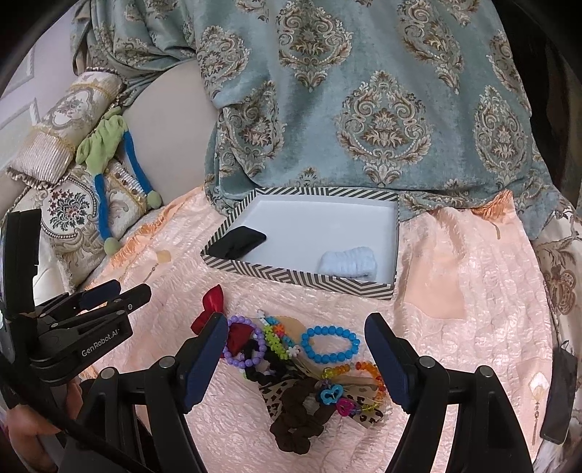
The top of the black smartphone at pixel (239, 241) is 0.046 m above the bed.
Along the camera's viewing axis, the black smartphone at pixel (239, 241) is 0.371 m out.
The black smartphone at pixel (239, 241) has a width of 0.051 m.
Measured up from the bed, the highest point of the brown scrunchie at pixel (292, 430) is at 0.026 m.
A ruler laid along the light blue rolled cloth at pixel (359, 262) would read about 0.079 m.
